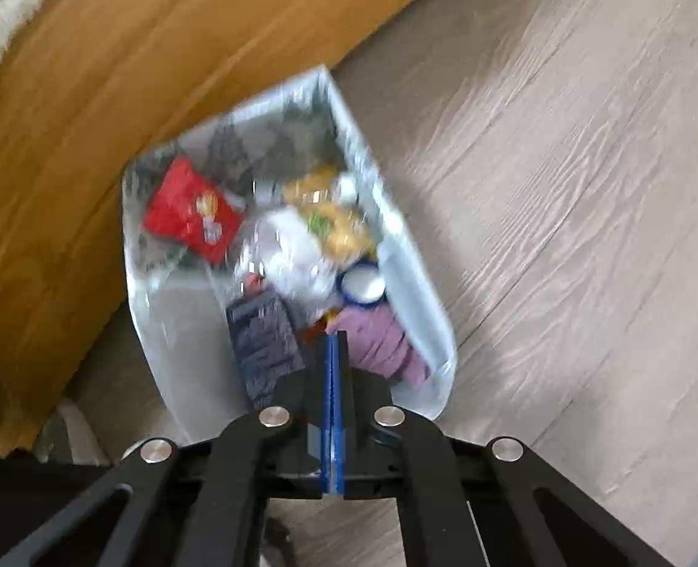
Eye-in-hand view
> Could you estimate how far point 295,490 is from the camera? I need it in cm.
About 7.3 centimeters.
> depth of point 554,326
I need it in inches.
About 14.5 inches.
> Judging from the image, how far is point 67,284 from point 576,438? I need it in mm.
About 599 millimeters.
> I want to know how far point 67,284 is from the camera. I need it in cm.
About 34.0 centimeters.
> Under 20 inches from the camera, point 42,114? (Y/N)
Y.
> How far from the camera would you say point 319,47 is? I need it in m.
About 0.373 meters.
